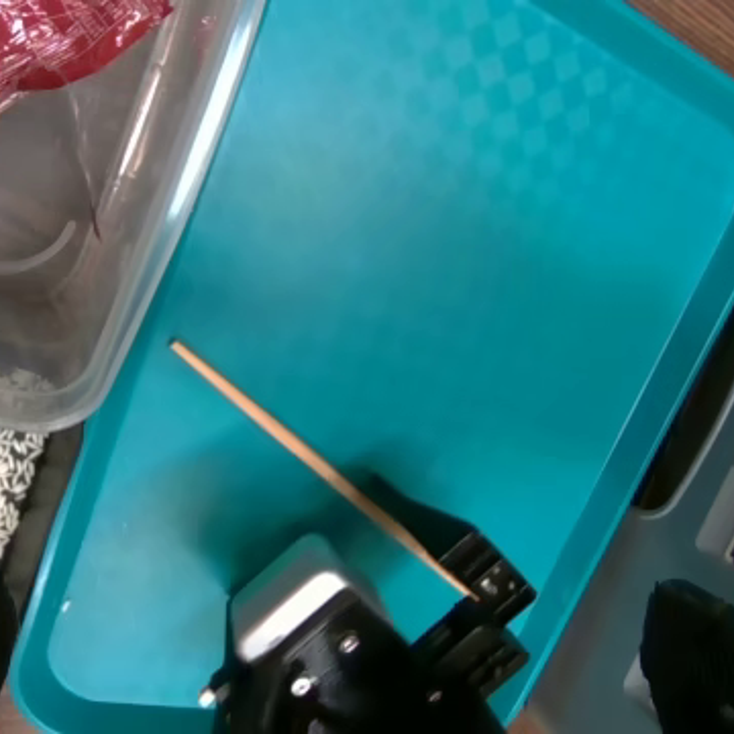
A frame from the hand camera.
[request] Tell me if the teal plastic tray at 488,202 is further right than the fingers. True or false?
[reply] True
[request] Sideways, where's the thin wooden chopstick at 257,414 compared to the fingertips in m?
[reply] Left by 0.033 metres
[request] Looking down the gripper's axis, how far ahead of the tips is the thin wooden chopstick at 257,414 in m?
[reply] 0.197 metres
